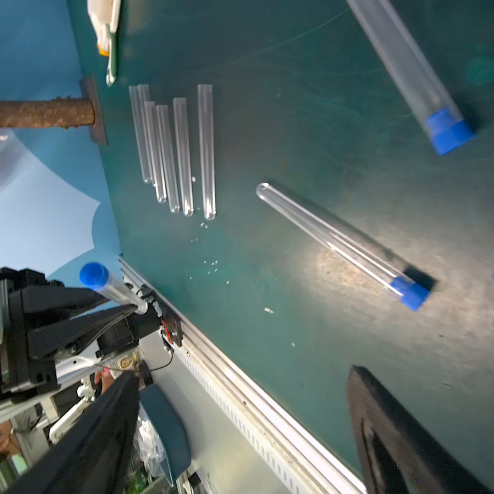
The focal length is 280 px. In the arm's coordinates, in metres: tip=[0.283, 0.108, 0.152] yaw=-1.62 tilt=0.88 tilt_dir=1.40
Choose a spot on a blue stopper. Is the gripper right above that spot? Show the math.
Blue stopper: pixel (452, 132)
Spot straight below the gripper: (411, 257)
Gap right in the image ≈ 0.008 m
Gap up in the image ≈ 0.074 m
Image right, in the arm's axes = (cos(yaw), sin(yaw)) = (cos(-1.62), sin(-1.62)) = (-0.049, -0.999)
Image up, in the arm's axes = (-sin(yaw), cos(yaw)) = (0.999, -0.049)
Move = gap right · image right + gap up · image up = 0.008 · (-0.049, -0.999) + 0.074 · (0.999, -0.049) = (0.074, -0.012) m
New position = tip + move = (0.283, 0.108) + (0.074, -0.012) = (0.357, 0.096) m
Length of the move = √(0.074² + (-0.012)²) = 0.075 m
Lined up (within 0.02 m)? 0.075 ≥ 0.02, so no
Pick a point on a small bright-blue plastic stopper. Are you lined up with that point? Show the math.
Small bright-blue plastic stopper: pixel (93, 271)
Spot straight below the gripper: (411, 257)
Gap right in the image ≈ -0.191 m
Gap up in the image ≈ -0.038 m
Image right, in the arm's axes = (cos(yaw), sin(yaw)) = (cos(-1.62), sin(-1.62)) = (-0.049, -0.999)
Image up, in the arm's axes = (-sin(yaw), cos(yaw)) = (0.999, -0.049)
Move = gap right · image right + gap up · image up = -0.191 · (-0.049, -0.999) + (-0.038) · (0.999, -0.049) = (-0.029, 0.193) m
New position = tip + move = (0.283, 0.108) + (-0.029, 0.193) = (0.254, 0.301) m
Length of the move = √((-0.029)² + 0.193²) = 0.195 m
Lined up (within 0.02 m)? 0.195 ≥ 0.02, so no
